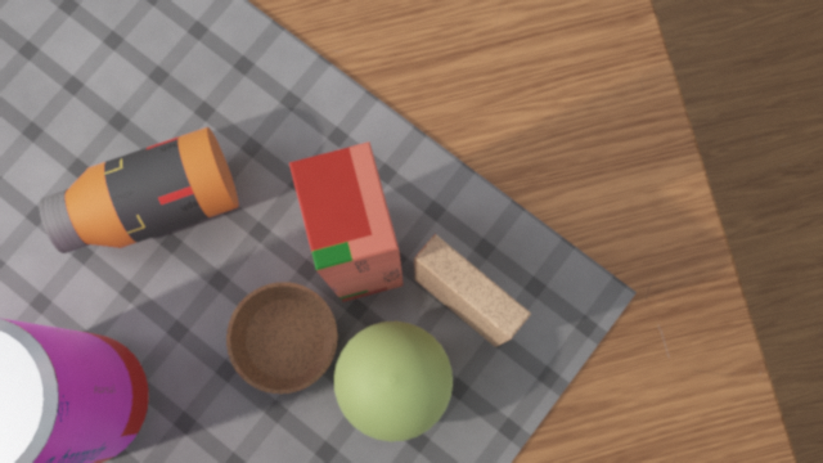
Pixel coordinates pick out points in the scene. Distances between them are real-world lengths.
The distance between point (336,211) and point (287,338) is 13.3 centimeters.
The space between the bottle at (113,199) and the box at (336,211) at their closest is 4.2 centimeters.
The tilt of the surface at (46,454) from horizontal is 90°.
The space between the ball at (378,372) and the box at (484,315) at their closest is 1.8 centimeters.
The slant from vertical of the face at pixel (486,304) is 89°.
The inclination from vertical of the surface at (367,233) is 90°.
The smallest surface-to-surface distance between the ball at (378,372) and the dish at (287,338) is 0.7 centimeters.
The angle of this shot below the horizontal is 80°.
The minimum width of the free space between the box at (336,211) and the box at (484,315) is 0.7 centimeters.
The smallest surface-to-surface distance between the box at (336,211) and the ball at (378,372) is 1.8 centimeters.
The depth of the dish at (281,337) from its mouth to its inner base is 1.1 centimeters.
